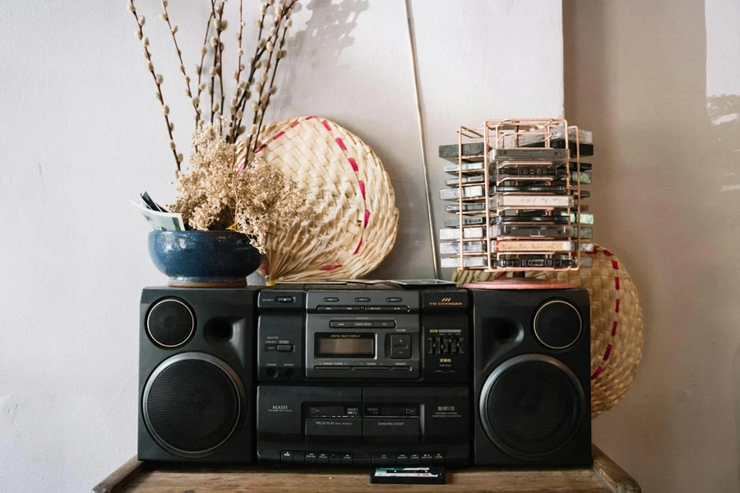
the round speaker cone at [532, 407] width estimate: 153 mm
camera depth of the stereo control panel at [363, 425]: 1054 mm
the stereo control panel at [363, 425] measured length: 304 mm
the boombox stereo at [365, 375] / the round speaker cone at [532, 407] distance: 243 mm
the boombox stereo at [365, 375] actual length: 647 mm
